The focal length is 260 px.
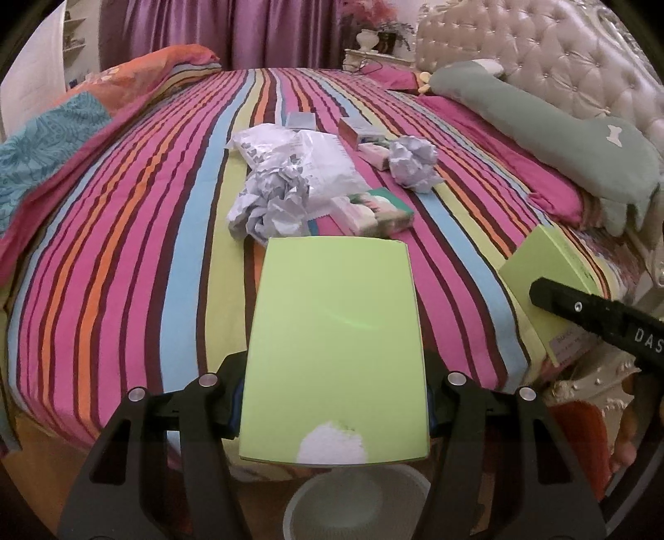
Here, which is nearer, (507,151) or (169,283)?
(169,283)

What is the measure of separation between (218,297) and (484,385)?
219 mm

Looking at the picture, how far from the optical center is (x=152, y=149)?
32.4 centimetres

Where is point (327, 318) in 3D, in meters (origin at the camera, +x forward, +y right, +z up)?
(0.078, -0.001, -0.015)

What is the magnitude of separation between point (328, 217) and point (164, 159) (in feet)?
0.92

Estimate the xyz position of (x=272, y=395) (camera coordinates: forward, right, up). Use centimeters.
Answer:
(6.4, -1.6, -3.5)

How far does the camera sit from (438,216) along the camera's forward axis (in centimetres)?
27.5

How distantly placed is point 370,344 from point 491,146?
0.66 m

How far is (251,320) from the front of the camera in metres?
0.17

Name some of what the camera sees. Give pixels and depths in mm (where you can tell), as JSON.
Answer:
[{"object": "small flowery packet", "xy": [373, 212], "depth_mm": 224}, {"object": "plain green box", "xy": [334, 353], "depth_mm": 72}, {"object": "white plastic bag", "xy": [315, 165], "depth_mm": 240}, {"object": "long green pillow", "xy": [560, 141]}, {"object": "round white bin", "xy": [356, 511]}, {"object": "little pink box", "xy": [373, 153], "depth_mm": 313}]

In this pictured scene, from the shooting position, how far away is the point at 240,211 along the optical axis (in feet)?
0.60

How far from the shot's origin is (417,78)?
798mm

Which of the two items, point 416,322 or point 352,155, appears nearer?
point 416,322

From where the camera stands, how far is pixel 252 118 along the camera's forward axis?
1.359 feet

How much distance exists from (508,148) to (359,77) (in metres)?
0.88

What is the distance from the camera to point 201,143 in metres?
0.34

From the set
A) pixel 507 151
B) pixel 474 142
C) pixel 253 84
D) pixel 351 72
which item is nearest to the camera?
pixel 507 151

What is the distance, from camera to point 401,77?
811mm
